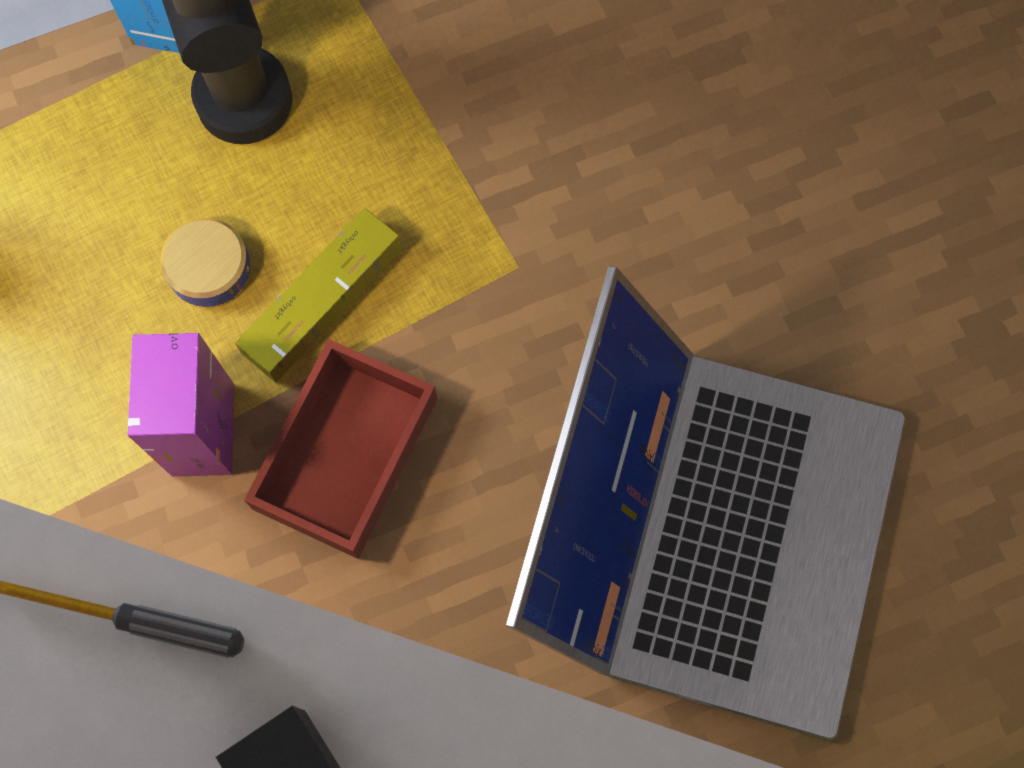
[request] I'm curious how long the tray is.
A) 0.18 m
B) 0.53 m
C) 0.31 m
D) 0.90 m
[reply] A
[request] I'm curious how long the box at 319,295 is.
A) 0.07 m
B) 0.19 m
C) 0.11 m
[reply] B
[request] How much is the width of the box at 319,295?
A) 0.10 m
B) 0.02 m
C) 0.03 m
D) 0.05 m
[reply] D
